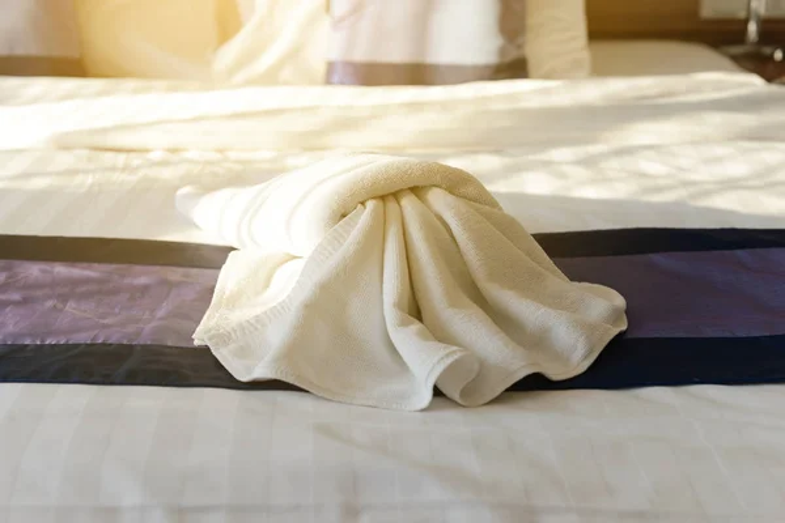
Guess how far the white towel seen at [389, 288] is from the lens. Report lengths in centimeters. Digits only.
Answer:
168.2
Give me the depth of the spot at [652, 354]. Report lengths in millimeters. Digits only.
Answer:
1705
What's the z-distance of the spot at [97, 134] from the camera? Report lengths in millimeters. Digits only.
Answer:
2234
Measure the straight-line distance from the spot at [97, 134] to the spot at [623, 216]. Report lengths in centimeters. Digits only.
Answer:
72.8
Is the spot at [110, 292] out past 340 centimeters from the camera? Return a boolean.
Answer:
false
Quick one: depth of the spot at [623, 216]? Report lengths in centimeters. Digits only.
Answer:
203.8
